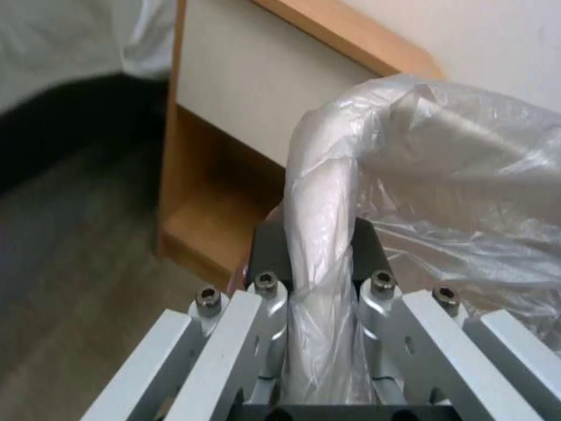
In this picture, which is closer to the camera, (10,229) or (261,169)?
(10,229)

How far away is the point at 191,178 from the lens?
2.064 feet

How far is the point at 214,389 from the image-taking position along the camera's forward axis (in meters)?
0.06

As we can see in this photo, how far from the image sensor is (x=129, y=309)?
0.54m

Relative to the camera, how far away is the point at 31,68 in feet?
0.89

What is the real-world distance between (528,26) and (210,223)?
70.6cm

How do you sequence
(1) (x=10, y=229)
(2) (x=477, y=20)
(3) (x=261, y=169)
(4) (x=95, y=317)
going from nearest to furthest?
1. (1) (x=10, y=229)
2. (4) (x=95, y=317)
3. (2) (x=477, y=20)
4. (3) (x=261, y=169)

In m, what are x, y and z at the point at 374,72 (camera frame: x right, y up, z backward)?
(0.117, 0.128, -0.360)

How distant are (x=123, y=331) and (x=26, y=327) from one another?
0.443ft

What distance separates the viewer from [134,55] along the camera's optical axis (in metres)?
0.43

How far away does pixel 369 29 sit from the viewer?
0.51m

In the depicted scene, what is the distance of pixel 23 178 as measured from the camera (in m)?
0.37

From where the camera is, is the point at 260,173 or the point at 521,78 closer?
the point at 521,78

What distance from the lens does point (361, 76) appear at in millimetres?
367

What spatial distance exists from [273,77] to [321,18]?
8.4 cm

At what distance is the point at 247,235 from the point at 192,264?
0.13 m

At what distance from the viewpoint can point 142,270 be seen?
59.0 cm

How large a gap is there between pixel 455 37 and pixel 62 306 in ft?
2.77

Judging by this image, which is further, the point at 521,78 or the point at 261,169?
the point at 261,169

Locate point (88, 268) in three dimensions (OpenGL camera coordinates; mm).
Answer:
(-366, -83, -551)

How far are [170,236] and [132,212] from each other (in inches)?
5.88

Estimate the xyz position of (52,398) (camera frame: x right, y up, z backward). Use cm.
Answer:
(-32.9, -20.3, -41.6)

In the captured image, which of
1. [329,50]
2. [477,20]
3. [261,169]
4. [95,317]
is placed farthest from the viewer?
[261,169]
